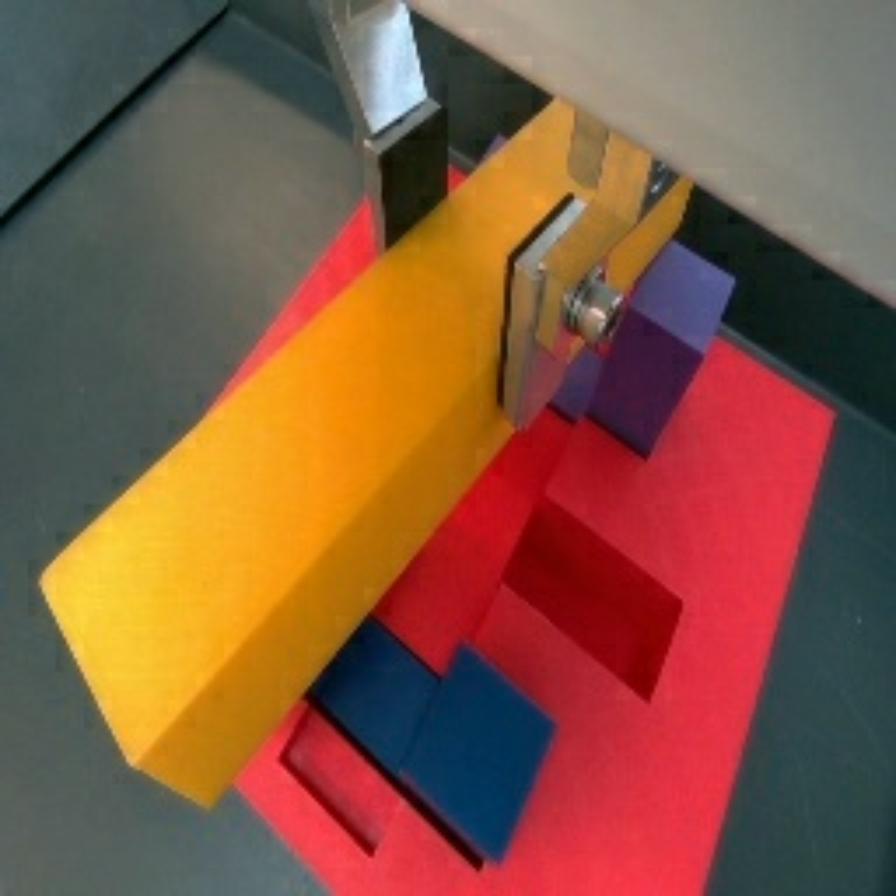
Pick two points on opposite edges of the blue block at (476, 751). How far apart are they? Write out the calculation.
True span ≈ 3.0 cm
Opposite edges: (421, 726), (532, 777)
Apparent span = sqrt((532 - 421)^2 + (777 - 726)^2) = 122 px
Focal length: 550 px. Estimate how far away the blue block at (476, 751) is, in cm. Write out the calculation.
Depth = focal length * true span / apparent span = 550 * 3.0 / 122 = 13.5 cm
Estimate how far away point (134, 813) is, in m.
0.229
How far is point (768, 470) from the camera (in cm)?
22.9
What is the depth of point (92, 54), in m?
0.366
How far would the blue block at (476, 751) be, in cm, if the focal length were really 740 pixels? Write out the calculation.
Depth = focal length * true span / apparent span = 740 * 3.0 / 122 = 18.2 cm
